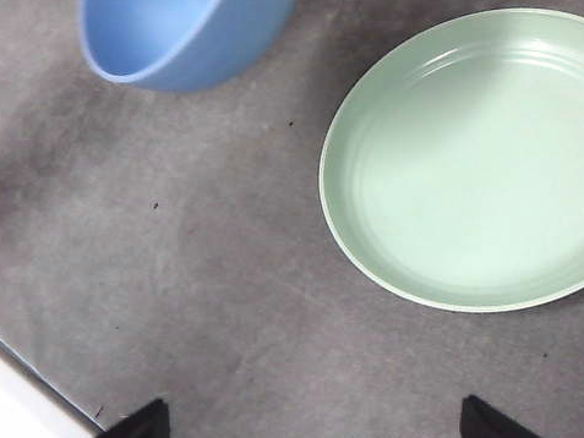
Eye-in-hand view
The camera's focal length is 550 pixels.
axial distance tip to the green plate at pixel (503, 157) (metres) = 0.244
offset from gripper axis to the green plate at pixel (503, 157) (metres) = right: 0.117, up: 0.021
